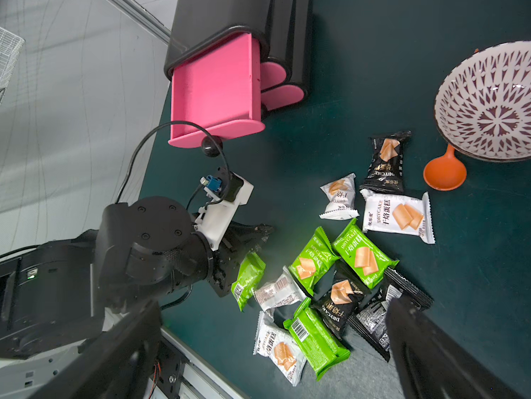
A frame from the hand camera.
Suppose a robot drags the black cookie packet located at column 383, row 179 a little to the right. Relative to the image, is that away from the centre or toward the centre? away from the centre
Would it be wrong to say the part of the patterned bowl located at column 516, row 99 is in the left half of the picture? yes
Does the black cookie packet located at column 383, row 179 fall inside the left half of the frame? no
